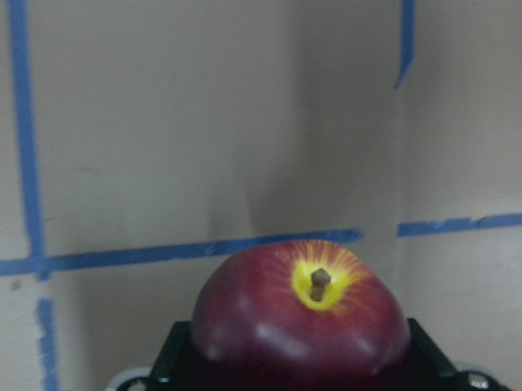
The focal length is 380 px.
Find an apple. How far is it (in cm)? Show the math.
Position in the image: (294, 315)
Edge pixels: (192, 314), (403, 314)
Apparent span = 403 − 192 = 211 px
Actual span ≈ 8.2 cm
Distance = focal length × actual span ÷ apparent span = 380 × 8.2 ÷ 211 = 14.8 cm
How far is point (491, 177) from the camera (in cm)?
29.0
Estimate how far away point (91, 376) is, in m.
0.257
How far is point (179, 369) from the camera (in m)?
0.123
